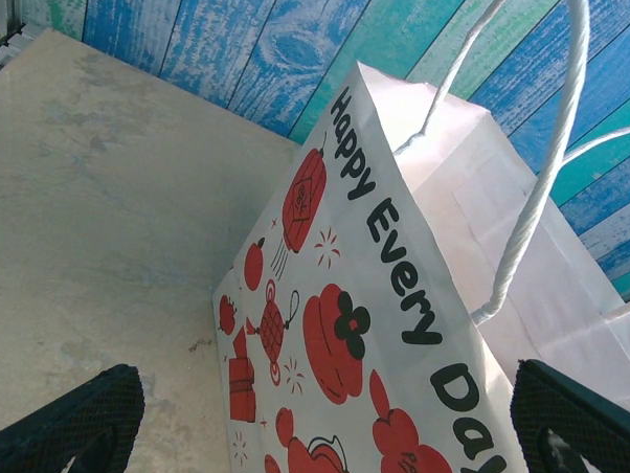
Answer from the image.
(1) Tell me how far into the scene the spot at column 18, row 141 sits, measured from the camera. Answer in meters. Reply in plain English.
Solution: The spot at column 18, row 141 has a depth from the camera of 0.382 m.
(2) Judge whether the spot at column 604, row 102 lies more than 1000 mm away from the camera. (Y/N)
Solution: N
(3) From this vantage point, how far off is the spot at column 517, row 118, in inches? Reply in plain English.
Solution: The z-distance from the camera to the spot at column 517, row 118 is 22.9 in.
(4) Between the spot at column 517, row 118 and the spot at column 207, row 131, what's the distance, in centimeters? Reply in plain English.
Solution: The distance of the spot at column 517, row 118 from the spot at column 207, row 131 is about 43.4 cm.
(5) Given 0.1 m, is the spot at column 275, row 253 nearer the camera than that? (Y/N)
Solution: N
